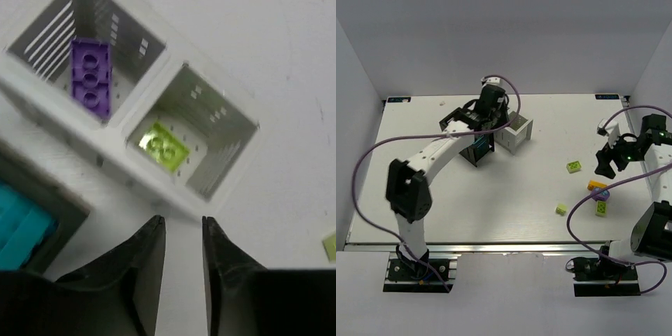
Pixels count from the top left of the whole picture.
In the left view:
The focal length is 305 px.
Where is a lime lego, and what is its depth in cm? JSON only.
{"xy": [163, 148], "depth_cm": 32.4}
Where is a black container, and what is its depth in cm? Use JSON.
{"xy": [38, 182], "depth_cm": 19.2}
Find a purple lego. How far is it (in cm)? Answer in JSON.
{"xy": [90, 73], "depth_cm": 25.3}
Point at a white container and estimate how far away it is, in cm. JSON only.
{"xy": [119, 165], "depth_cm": 21.1}
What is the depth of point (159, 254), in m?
0.138
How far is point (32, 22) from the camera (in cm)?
19.3
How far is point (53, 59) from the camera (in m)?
0.254
